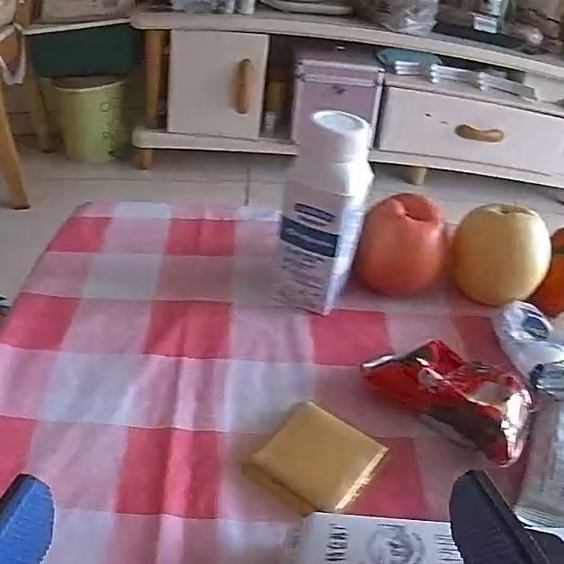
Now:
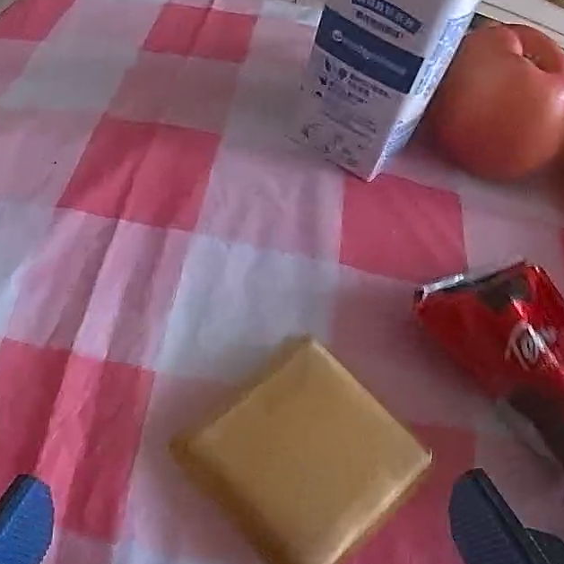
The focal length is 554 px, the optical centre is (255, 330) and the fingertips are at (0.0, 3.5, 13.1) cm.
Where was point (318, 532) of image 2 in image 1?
[330, 491]
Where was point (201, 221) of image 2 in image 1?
[231, 353]
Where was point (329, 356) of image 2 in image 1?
[320, 409]
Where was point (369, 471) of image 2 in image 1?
[353, 459]
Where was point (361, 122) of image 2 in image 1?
[313, 280]
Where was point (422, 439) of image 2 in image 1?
[381, 442]
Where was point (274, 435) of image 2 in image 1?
[296, 449]
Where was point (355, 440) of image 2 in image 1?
[342, 446]
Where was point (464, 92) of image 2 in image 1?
[372, 249]
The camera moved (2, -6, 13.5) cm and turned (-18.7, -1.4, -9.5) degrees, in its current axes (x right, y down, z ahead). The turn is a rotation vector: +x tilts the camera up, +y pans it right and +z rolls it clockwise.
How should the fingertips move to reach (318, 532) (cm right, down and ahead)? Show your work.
Match in image 1: (330, 491)
Lens distortion: small
Corrected for the turn = (330, 491) rotated by (18.7, 1.4, 9.5) degrees = (329, 318)
Shift in y = 318 - 532 = -214 px
Pixels from centre = 318 - 330 = -12 px
Depth = (focal length × move down - pixels from centre × move ahead) / shift = (554 × (-6) - (-12) × 13.5) / (-214) = (-3324 - (-162)) / (-214) = -3162 / (-214) = 14.8 cm
Right of the camera ≈ 1.8 cm
Down from the camera ≈ 5.7 cm
Offset = (right, down, depth) - fingertips = (1.8, 5.7, 14.8) - (0.0, 3.5, 13.1) = (1.8, 2.2, 1.7) cm
If I closed now, would that point be between the fingertips? no
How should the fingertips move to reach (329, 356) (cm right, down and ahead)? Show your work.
Match in image 1: (320, 409)
Lens distortion: small
Corrected for the turn = (320, 409) rotated by (18.7, 1.4, 9.5) degrees = (335, 238)
Shift in y = 238 - 356 = -118 px
Pixels from centre = 238 - 330 = -92 px
Depth = (focal length × move down - pixels from centre × move ahead) / shift = (554 × (-6) - (-92) × 13.5) / (-118) = (-3324 - (-1242)) / (-118) = -2082 / (-118) = 17.6 cm
Right of the camera = (x - centre x) × depth / focal length = (329 - 255) × 17.6 / 554 = 2.4 cm
Down from the camera = (y - centre y) × depth / focal length = (356 - 330) × 17.6 / 554 = 0.8 cm
Offset = (right, down, depth) - fingertips = (2.4, 0.8, 17.6) - (0.0, 3.5, 13.1) = (2.4, -2.7, 4.5) cm
If I closed now, would that point be between the fingertips? no
